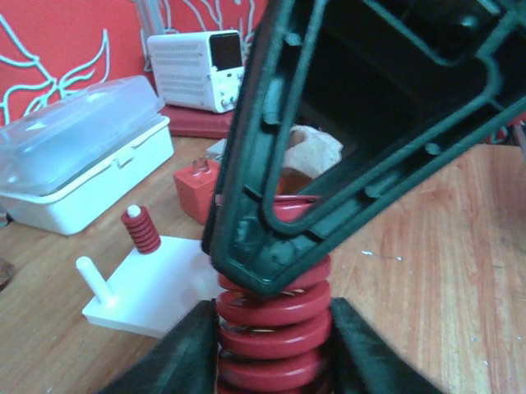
### How far must the end effector move forward until its tips are level with the white box located at 64,213? Report lengths in millimetres.
In the gripper's forward direction, the gap from the tips to the white box located at 64,213 measures 300 mm.

### My fingers vs the white box located at 64,213: how far apart, left to right? Report lengths in millimetres.
The arm's lateral step to align the jaws with the white box located at 64,213 is 277 mm left.

### Under 50 mm from my fingertips to the large spring located at 273,340?
yes

